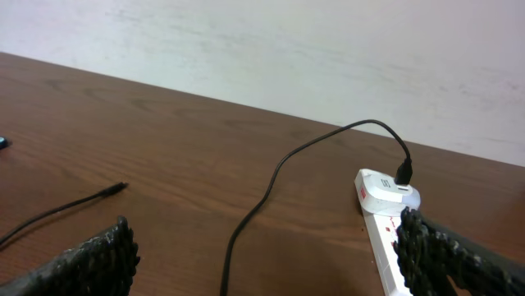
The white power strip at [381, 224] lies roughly 27.7cm from the fingertips.
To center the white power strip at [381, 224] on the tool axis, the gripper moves 14.6cm right and 14.8cm down.
